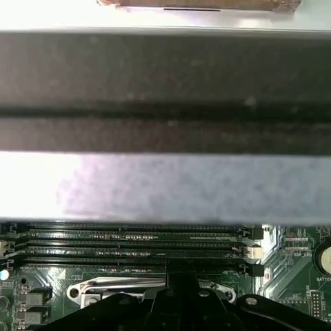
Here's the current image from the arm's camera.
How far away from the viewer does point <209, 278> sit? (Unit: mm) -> 167 mm
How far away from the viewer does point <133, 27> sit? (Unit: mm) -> 215 mm
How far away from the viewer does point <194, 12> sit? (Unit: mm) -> 217 mm
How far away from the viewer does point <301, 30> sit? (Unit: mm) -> 220 mm
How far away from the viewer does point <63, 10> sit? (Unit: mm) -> 215 mm
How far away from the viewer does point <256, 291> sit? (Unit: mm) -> 167 mm
